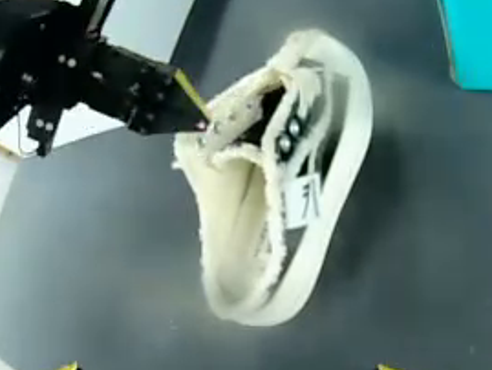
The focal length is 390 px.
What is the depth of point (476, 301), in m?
0.22
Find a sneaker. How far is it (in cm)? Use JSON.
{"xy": [271, 171], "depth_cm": 24.2}
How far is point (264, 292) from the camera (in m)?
0.27
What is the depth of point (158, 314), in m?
0.37
